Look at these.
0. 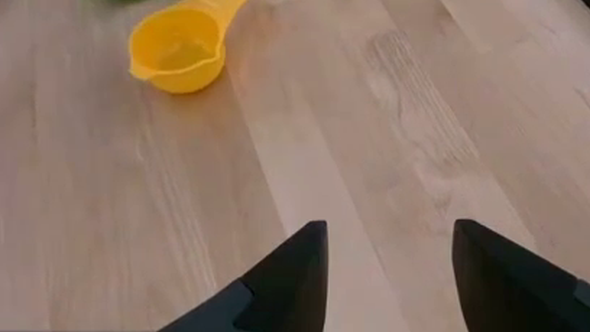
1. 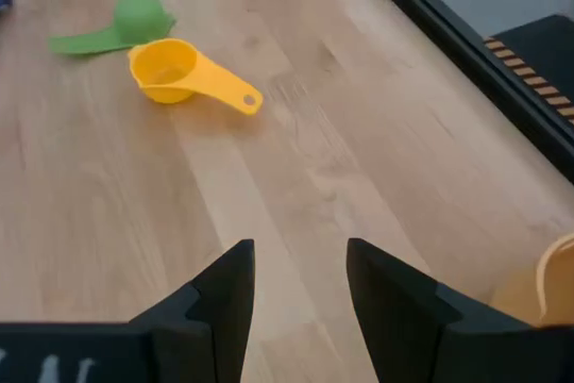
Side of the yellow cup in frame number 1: left.
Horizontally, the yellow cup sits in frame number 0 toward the left.
